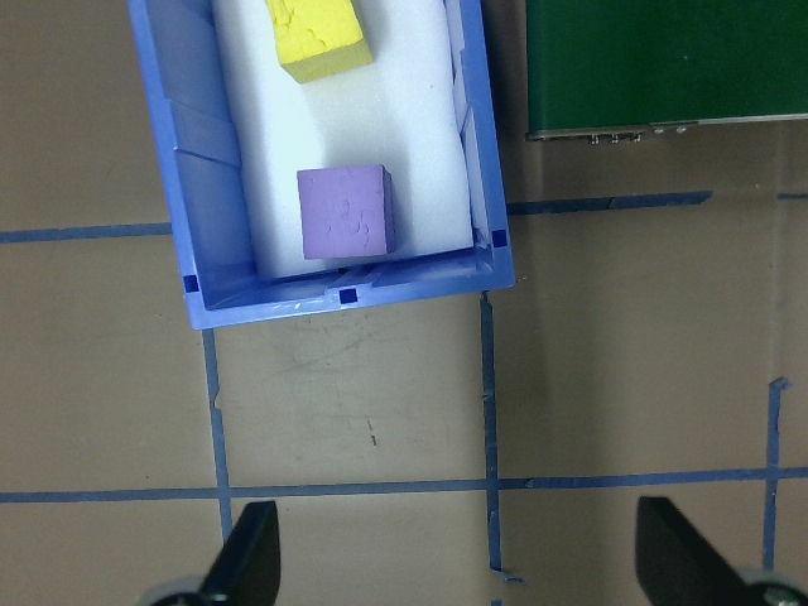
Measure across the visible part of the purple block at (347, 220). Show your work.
Physical span ≈ 6.0 cm
Edges: (343, 167), (350, 256)
Span in the image = √((350 − 343)² + (256 − 167)²) = 89 px
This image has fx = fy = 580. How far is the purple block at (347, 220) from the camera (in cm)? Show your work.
Depth = focal length × physical span / span in the image = 580 × 6.0 / 89 = 39.1 cm
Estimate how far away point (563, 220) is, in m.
0.478
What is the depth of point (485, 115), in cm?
33.6
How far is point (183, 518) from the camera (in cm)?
53.6
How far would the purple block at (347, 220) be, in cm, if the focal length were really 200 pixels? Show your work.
Depth = focal length × physical span / span in the image = 200 × 6.0 / 89 = 13.5 cm
